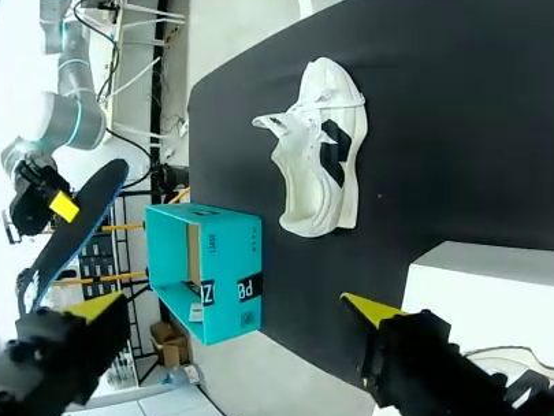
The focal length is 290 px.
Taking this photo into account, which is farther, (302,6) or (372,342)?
(302,6)

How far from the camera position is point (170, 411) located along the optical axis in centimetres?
248.7

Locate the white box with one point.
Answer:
[524, 301]

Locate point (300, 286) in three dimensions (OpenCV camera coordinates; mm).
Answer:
(50, 160, 572)

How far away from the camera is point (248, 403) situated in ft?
7.259

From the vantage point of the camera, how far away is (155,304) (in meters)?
3.392

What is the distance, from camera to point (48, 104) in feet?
1.324

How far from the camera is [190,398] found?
9.037 feet

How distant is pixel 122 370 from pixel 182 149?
2745mm

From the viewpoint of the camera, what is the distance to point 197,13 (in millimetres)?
2391

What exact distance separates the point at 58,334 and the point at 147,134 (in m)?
3.236

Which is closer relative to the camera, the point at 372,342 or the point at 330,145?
the point at 372,342

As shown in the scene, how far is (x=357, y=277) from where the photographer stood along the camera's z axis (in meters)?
0.467

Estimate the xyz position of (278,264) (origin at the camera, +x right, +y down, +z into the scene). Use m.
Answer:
(0.005, 0.123, 0.620)

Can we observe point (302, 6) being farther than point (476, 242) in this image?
Yes

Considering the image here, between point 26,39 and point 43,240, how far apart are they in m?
2.378

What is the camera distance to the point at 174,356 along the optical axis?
2975 millimetres

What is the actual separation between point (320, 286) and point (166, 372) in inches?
139.99
